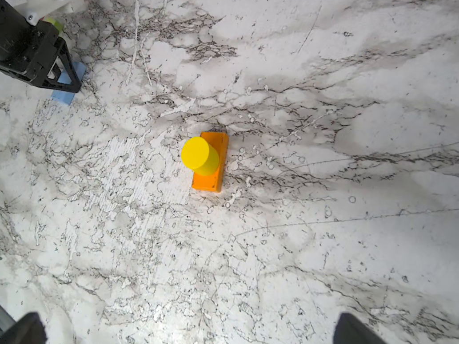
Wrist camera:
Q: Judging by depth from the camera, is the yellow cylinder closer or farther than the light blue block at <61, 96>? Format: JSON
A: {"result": "closer"}
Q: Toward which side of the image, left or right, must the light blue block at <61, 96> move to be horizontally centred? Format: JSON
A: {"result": "right"}
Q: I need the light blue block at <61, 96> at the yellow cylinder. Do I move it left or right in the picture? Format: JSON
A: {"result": "right"}
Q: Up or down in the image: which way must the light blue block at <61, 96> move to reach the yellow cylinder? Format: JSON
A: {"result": "down"}
